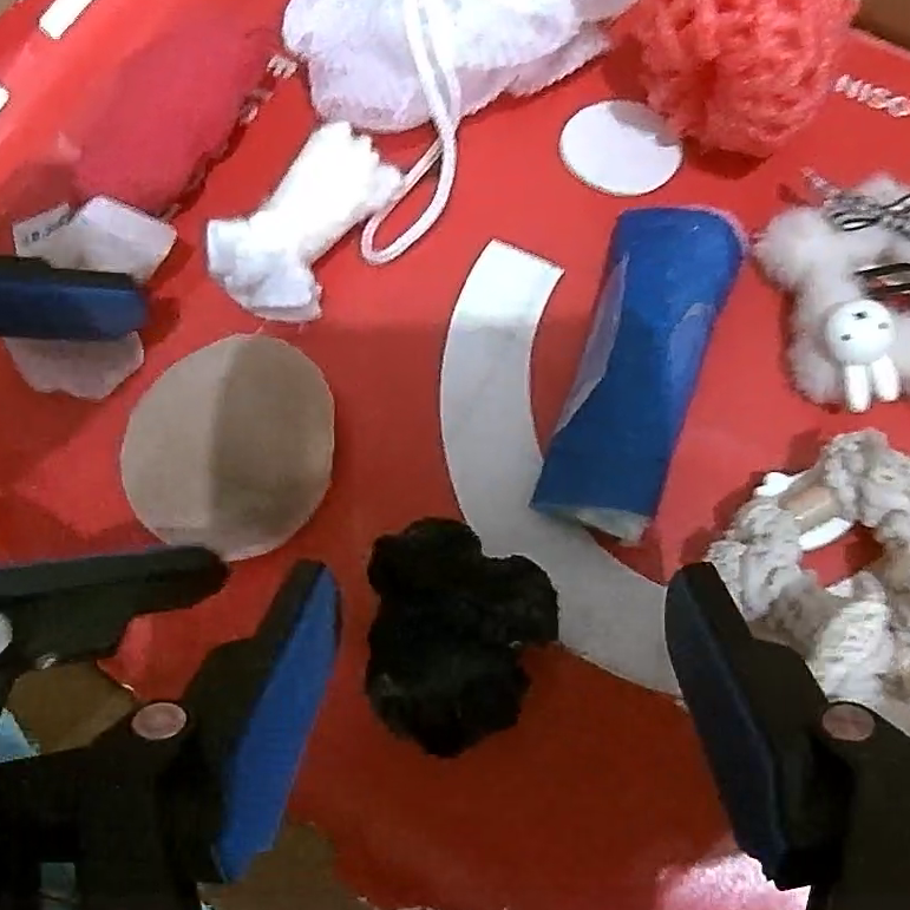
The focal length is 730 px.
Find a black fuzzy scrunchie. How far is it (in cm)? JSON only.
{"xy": [458, 645], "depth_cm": 11.1}
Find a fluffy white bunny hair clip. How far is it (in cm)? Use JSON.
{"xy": [871, 326], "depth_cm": 13.5}
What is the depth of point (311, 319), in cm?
17.3
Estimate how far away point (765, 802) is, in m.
0.07
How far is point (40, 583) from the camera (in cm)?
9.7
